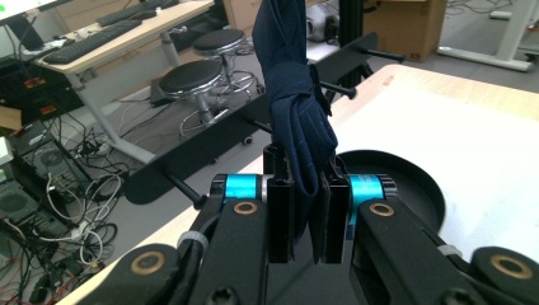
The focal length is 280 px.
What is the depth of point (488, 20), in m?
2.091
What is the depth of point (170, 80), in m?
1.278
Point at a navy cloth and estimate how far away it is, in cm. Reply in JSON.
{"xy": [304, 134], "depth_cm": 9.3}
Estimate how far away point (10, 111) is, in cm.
197.8
